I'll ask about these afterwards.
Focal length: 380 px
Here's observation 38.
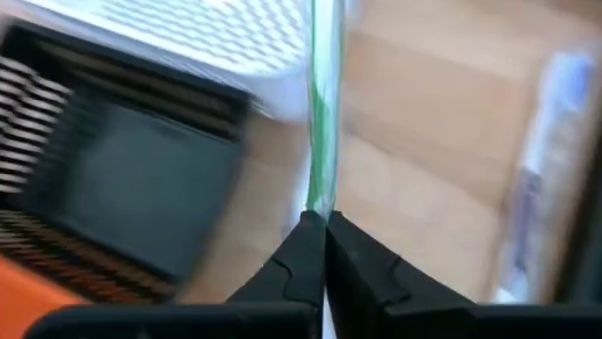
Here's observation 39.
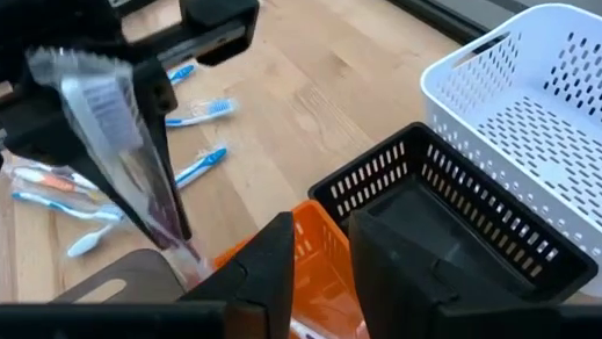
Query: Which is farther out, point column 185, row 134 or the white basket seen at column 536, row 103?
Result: point column 185, row 134
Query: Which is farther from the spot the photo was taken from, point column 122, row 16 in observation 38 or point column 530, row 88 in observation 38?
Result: point column 122, row 16 in observation 38
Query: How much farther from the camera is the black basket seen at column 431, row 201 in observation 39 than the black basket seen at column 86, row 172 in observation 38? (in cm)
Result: 10.3
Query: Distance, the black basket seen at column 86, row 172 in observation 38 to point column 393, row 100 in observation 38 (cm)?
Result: 18.6
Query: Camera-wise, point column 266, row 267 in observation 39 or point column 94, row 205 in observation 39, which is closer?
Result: point column 266, row 267 in observation 39
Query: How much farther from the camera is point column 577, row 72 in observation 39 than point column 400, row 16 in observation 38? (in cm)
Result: 10.3
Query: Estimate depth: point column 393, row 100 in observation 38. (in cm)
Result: 21.0
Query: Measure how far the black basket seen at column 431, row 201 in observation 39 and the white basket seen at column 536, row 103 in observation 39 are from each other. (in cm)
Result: 14.5
